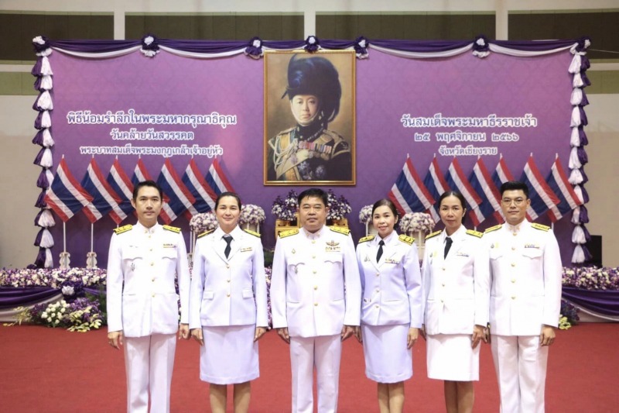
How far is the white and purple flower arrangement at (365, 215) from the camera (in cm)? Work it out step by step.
Edges: (366, 205), (364, 223)
True span ≈ 27.9 cm
Apparent span = √((366 - 364)² + (223 - 205)²) = 18 px
Focal length ≈ 580 px
Depth = focal length × true span / apparent span = 580 × 27.9 / 18 = 899.0 cm
